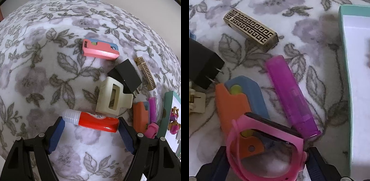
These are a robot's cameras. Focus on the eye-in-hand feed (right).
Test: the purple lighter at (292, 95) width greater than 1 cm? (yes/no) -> Yes
